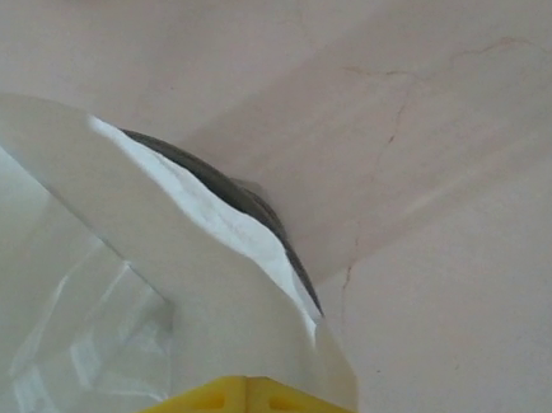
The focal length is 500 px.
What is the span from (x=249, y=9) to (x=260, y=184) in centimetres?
9.3

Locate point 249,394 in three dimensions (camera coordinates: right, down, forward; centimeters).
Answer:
(-0.4, 3.1, 8.1)

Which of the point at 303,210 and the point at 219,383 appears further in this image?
the point at 303,210

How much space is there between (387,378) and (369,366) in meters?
0.01

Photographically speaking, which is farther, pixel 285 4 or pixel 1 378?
pixel 285 4

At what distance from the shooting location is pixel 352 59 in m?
0.27

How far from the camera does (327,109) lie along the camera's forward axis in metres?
0.27

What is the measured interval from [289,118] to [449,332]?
0.468 ft

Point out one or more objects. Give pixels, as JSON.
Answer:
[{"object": "coffee filter", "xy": [157, 238]}]

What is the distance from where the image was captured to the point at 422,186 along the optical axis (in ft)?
0.88

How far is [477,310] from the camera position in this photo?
0.888 ft

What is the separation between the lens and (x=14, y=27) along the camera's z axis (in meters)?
0.27

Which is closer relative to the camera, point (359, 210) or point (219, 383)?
point (219, 383)

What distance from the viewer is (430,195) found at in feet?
0.88

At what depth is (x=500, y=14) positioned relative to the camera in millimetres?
266

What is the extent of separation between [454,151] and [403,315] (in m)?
0.09

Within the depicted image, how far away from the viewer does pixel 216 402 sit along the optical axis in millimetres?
79

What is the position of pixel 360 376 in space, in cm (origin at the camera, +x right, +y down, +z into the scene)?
(4.6, 9.3, 27.3)
